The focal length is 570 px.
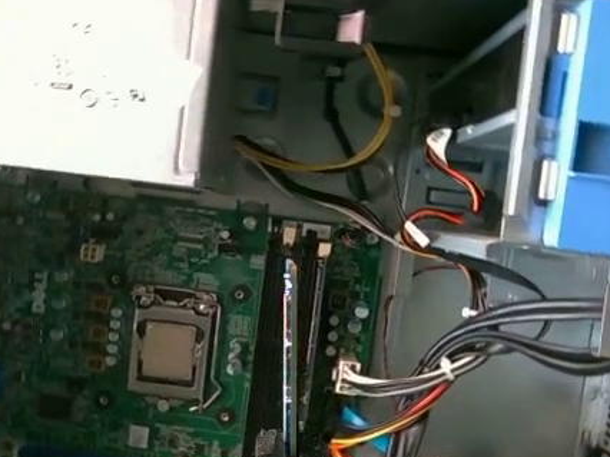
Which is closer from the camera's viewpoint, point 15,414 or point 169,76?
point 169,76

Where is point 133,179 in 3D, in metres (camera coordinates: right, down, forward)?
(-0.060, -0.017, 0.195)

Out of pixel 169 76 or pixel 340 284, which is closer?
pixel 169 76

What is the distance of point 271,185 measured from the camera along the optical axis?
346 millimetres

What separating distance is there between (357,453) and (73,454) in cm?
17.1

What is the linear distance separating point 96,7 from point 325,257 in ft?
0.591

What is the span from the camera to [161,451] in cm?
33.8

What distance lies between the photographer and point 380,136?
0.296m

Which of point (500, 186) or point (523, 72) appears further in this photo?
point (500, 186)

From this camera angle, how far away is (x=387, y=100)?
0.287 metres

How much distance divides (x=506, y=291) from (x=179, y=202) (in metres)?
0.188

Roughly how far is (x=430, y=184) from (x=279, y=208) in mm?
91

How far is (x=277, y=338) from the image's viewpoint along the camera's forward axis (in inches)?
13.16

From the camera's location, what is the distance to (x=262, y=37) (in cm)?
34.4

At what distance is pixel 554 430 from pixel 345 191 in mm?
203

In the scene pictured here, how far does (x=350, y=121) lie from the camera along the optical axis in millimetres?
349

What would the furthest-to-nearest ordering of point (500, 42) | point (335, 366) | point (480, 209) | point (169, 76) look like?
point (335, 366)
point (480, 209)
point (500, 42)
point (169, 76)

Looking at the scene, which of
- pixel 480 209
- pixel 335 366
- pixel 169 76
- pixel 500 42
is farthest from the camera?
pixel 335 366

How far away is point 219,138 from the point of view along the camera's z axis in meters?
0.248

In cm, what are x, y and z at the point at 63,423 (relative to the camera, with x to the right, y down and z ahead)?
(-14.8, 12.0, 33.5)

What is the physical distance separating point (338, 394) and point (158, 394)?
0.107m

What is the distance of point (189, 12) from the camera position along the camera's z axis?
0.192 m

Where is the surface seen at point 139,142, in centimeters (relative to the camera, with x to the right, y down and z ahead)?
(-5.7, -3.0, 19.3)
